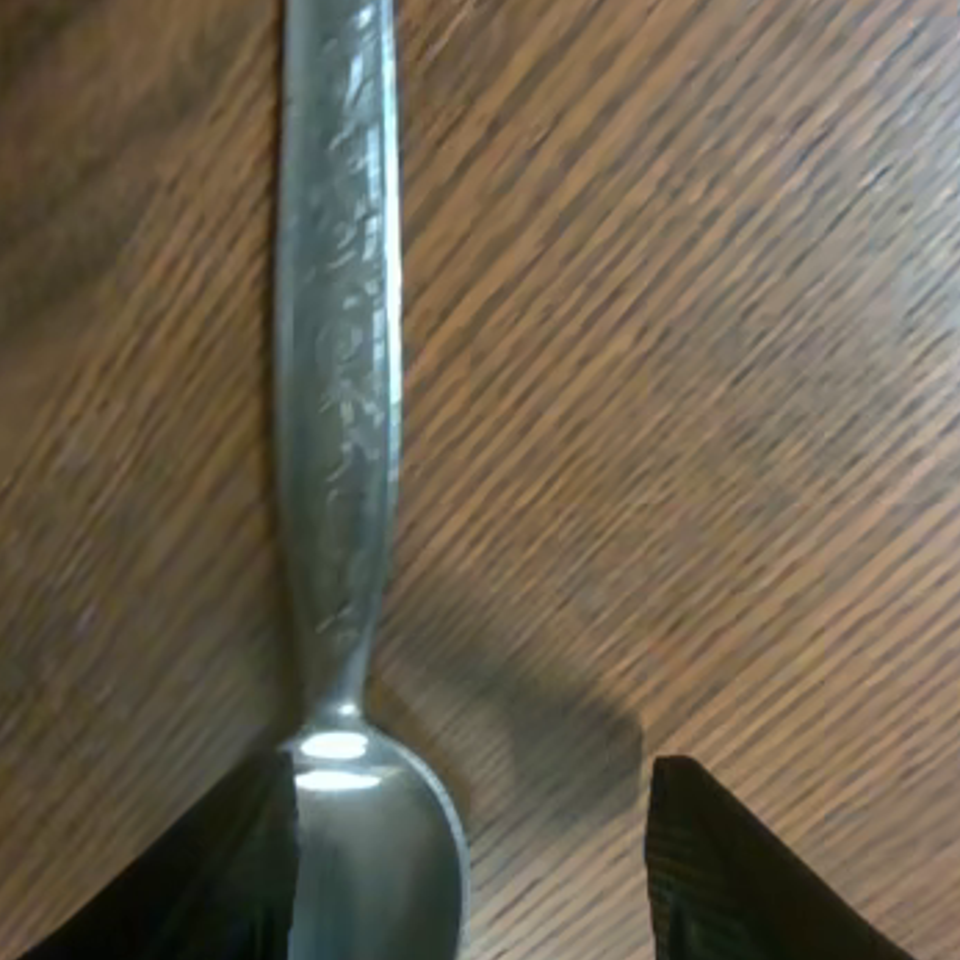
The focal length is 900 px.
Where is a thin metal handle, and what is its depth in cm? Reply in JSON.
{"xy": [338, 272], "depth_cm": 8.0}
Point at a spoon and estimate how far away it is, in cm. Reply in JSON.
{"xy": [380, 834], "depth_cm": 10.2}
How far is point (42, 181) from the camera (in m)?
0.078
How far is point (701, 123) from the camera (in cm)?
7.4
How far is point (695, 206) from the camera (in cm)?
7.7
